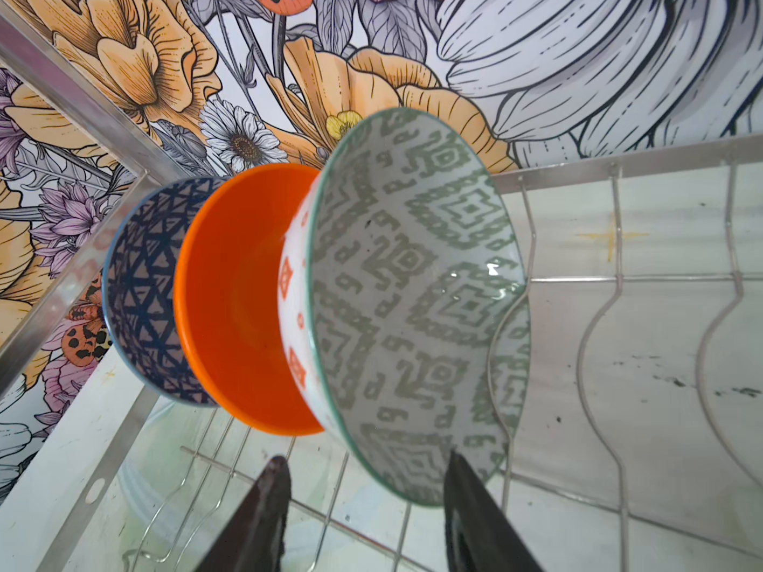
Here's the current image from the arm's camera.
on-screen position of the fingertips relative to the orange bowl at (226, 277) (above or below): below
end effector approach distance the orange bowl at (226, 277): 70 millimetres
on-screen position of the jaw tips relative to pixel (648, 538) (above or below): above
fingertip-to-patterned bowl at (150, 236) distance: 145 millimetres
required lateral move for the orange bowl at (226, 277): left
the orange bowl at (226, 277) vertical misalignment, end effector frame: up by 17 millimetres
